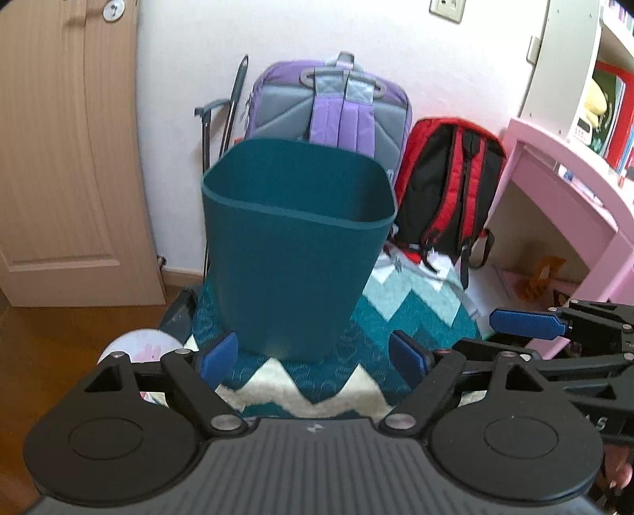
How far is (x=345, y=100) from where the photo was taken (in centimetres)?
45.6

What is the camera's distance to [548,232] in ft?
2.75

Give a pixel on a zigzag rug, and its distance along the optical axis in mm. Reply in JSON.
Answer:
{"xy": [419, 301], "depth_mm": 626}

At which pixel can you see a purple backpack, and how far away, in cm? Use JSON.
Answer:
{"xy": [329, 107], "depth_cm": 46.3}

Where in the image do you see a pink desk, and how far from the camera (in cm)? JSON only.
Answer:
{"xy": [562, 189], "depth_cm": 45.6}

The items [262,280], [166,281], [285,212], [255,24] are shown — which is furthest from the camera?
[166,281]

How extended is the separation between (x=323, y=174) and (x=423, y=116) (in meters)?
0.37

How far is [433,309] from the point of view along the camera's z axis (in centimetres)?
61.4

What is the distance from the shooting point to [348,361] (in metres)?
0.49

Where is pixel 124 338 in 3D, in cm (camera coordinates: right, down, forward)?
(-49.2, 19.7, 64.0)

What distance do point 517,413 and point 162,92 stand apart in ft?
2.69

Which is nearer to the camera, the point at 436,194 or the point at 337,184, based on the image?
the point at 337,184

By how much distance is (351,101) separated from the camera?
0.46 metres

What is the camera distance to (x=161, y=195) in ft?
2.55

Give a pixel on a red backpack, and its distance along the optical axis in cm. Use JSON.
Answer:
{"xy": [451, 186], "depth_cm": 64.1}

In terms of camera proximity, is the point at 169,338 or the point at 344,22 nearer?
the point at 344,22

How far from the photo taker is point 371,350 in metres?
0.52

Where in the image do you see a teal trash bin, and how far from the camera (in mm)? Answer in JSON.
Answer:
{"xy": [293, 253], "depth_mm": 305}

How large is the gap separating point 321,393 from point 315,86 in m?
0.52

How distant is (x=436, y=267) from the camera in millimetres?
711

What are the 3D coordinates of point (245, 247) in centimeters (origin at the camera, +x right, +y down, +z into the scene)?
(-7.2, -1.6, 30.7)

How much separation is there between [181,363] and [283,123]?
0.49 m
